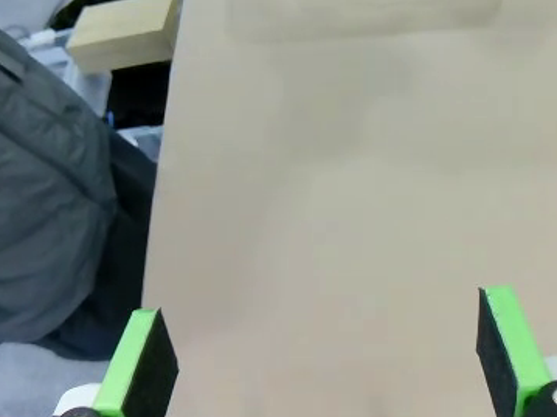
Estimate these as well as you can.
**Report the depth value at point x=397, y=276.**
Approximately 51.3 centimeters

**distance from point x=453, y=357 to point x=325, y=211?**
Approximately 18.7 centimeters

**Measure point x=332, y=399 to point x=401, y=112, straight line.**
Approximately 29.9 centimeters

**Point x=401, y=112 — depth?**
Approximately 57.8 centimeters

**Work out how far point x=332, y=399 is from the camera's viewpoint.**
Approximately 48.3 centimeters

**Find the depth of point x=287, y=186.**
Approximately 57.1 centimeters

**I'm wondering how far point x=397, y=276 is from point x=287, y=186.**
Approximately 14.4 centimeters

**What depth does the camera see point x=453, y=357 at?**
Approximately 47.4 centimeters

